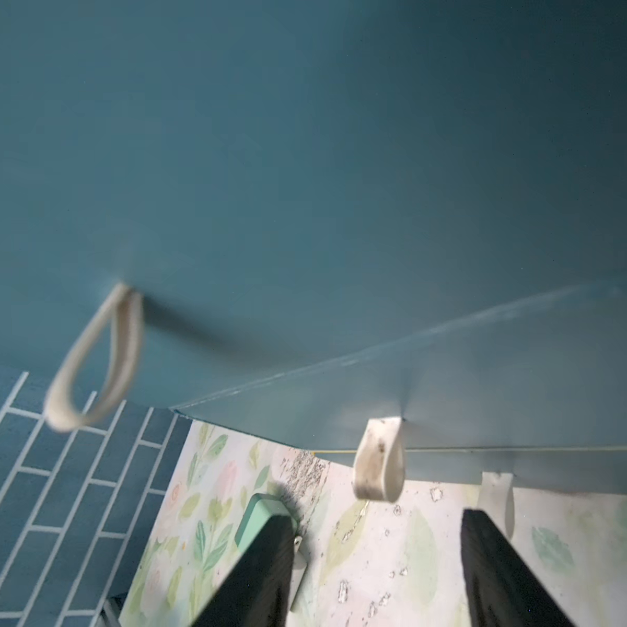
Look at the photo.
> Tell me the distance from the viewpoint to the lowest white tab handle at [378, 471]. Answer in a sentence.
The distance between the lens and the lowest white tab handle at [378, 471] is 100 millimeters.
> What's the image-vertical offset of the lowest white tab handle at [378, 471] from the gripper's line in the wrist camera? Answer in a sentence.
The up/down move of the end effector in its own frame that lines it up with the lowest white tab handle at [378, 471] is 8 millimeters up.
